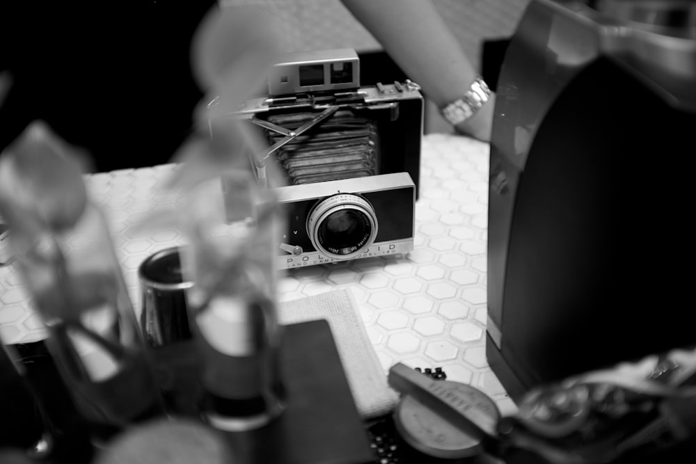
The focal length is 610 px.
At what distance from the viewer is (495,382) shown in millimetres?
528

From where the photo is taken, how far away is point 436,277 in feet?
2.25

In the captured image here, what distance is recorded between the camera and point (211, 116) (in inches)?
11.1

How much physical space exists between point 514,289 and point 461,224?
33 centimetres

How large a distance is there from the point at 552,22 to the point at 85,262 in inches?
11.8

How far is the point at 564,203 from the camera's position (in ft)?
1.26

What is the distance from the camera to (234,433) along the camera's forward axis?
1.23 ft

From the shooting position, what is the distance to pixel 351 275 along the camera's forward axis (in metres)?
0.71

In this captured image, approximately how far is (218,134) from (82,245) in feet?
0.35

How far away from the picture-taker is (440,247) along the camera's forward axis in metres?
0.75

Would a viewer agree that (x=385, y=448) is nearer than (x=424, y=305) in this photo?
Yes

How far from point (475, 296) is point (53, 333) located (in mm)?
429

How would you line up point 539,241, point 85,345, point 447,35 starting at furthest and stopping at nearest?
point 447,35 > point 539,241 > point 85,345

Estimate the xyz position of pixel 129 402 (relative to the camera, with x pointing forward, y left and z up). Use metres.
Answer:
(0.37, 0.13, -0.10)

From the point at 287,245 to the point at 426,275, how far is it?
6.3 inches

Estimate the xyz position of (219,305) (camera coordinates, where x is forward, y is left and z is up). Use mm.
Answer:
(334, 70, -40)

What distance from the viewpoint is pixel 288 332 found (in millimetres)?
459

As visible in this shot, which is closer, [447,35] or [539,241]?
[539,241]

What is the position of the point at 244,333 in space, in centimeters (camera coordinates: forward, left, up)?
(34, 6, -6)

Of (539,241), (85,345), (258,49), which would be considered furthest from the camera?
(539,241)

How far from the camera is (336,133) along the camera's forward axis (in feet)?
2.71

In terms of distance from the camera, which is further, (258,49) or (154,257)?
(154,257)

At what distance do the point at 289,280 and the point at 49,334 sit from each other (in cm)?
38
